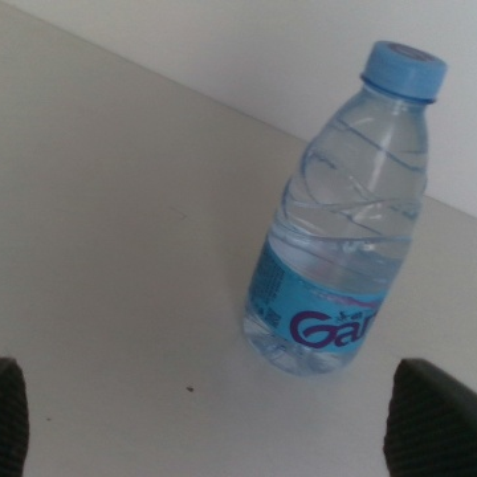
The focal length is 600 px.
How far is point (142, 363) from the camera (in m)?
0.30
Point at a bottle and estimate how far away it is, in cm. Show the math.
Pixel: (346, 211)
Opposite edges: (286, 185), (411, 234)
Size in the image = sqrt((411 - 286)^2 + (234 - 185)^2) = 134 px
Actual size ≈ 6.1 cm
Depth = focal length * actual size / size in the image = 600 * 6.1 / 134 = 27.3 cm
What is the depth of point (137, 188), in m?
0.45
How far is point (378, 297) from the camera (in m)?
0.29
